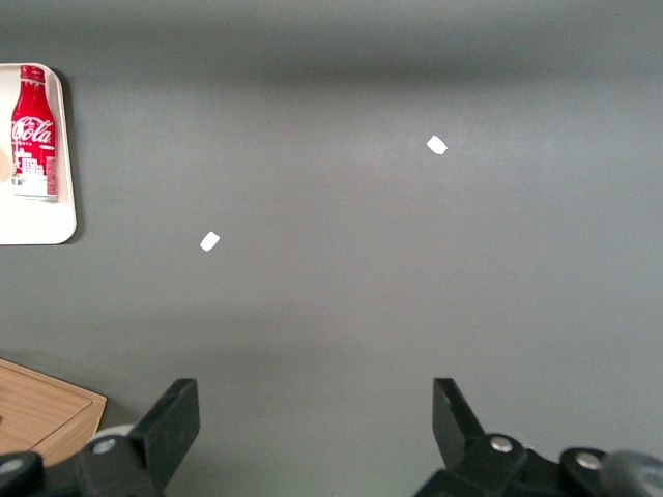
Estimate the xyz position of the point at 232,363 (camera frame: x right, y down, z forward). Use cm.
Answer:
(-16.0, 18.0, 62.4)

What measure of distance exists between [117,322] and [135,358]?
0.061 metres

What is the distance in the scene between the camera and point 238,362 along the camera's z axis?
0.624 meters

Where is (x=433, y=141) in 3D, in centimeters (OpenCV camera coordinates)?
(13.5, -14.7, 58.0)

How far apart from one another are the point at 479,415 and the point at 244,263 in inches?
17.16

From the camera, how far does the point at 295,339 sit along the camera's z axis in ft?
2.029

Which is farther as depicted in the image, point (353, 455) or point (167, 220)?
point (353, 455)

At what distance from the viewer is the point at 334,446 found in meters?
0.648

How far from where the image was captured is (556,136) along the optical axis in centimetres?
58.6

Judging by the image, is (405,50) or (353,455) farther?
(353,455)

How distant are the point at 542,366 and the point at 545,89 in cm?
40.9

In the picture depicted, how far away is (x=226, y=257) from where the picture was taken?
60.0 centimetres

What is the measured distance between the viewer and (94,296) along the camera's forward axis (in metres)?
0.609

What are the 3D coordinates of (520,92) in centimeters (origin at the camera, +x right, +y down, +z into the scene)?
(25.4, -21.3, 57.5)

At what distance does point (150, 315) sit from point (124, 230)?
0.130 meters

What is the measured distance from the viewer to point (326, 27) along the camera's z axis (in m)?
0.559

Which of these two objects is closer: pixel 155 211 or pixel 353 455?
pixel 155 211

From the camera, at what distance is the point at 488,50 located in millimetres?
567

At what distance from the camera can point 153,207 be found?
591 mm

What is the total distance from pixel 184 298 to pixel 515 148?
524 mm

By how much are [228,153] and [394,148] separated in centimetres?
23.4
